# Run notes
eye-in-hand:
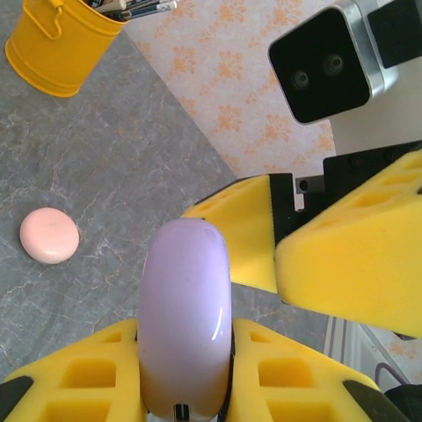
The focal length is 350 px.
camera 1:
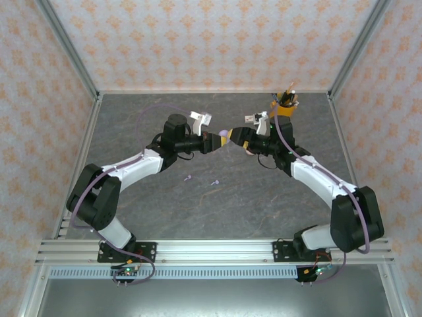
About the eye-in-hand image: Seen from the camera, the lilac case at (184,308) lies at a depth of 2.6 inches.
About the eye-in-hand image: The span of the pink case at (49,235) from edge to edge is 1.9 inches.
